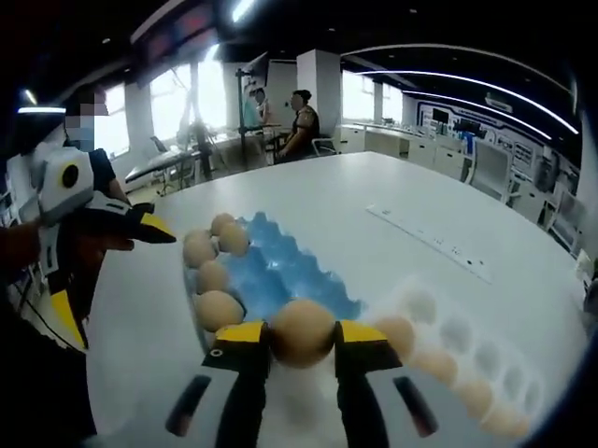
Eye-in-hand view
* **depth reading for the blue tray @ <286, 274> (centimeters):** 21
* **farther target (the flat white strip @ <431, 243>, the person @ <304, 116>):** person
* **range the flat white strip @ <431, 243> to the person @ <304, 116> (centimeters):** 207
